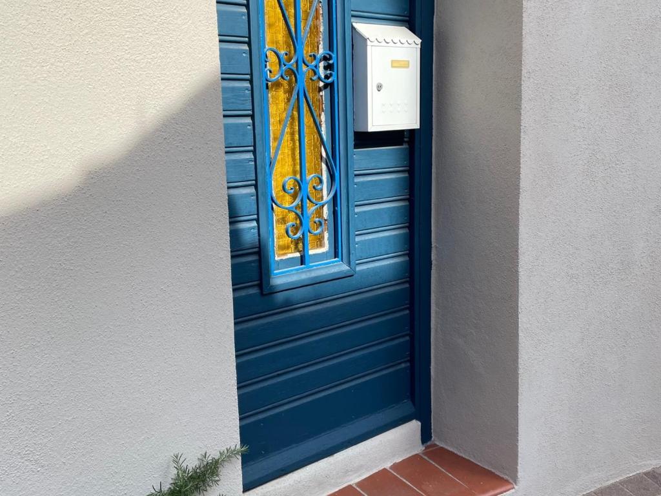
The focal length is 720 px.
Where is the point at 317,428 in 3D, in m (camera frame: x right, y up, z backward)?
(-0.06, -0.83, -3.29)

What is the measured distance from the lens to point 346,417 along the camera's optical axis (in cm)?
339

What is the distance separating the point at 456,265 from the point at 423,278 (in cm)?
17

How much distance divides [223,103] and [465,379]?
6.03 ft

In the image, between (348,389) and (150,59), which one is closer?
(150,59)

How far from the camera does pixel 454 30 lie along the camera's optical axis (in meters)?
3.34

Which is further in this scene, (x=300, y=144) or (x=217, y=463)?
(x=300, y=144)

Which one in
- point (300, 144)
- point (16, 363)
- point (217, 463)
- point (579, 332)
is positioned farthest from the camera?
point (579, 332)

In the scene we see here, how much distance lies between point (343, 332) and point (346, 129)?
36.4 inches

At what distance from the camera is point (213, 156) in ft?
8.02

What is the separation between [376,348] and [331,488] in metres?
0.68

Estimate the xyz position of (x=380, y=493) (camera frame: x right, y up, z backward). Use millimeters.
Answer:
(230, -1128, -3301)

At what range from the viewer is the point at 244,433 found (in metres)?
3.01

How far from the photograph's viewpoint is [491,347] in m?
3.46

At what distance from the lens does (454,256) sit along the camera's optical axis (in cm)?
351

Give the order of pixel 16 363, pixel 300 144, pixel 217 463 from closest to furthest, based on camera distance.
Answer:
pixel 16 363 < pixel 217 463 < pixel 300 144

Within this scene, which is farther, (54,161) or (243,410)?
(243,410)

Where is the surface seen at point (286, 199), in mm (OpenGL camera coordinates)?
(-187, 204, -3035)

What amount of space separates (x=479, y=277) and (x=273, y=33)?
1.48 meters

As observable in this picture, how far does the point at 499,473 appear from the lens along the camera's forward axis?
11.6ft

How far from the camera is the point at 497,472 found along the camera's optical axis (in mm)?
3551

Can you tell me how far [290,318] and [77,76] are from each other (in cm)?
139

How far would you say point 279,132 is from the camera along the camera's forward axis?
298 centimetres
